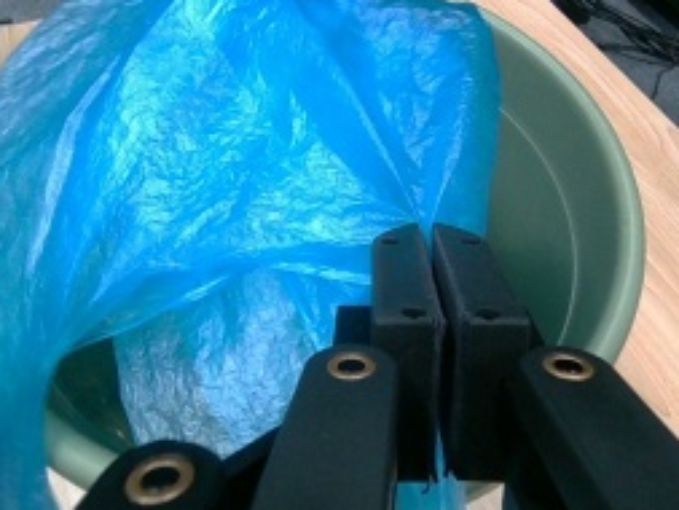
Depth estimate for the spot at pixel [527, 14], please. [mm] 563 millimetres
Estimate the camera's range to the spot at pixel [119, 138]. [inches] 5 inches
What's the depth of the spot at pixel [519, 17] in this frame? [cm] 56 centimetres
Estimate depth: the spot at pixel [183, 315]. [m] 0.13 metres
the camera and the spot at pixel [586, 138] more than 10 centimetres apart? Yes
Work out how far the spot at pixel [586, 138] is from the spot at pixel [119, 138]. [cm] 16 centimetres
